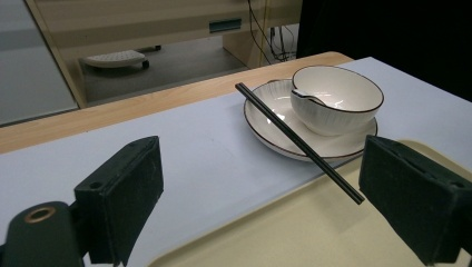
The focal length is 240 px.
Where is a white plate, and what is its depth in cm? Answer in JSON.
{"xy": [338, 147], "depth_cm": 31.4}
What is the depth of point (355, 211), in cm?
25.1
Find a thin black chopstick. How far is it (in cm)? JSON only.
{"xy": [297, 142], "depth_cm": 27.8}
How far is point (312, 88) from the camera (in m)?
0.351
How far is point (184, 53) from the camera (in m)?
1.956
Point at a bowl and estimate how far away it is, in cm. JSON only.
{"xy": [336, 98], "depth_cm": 35.4}
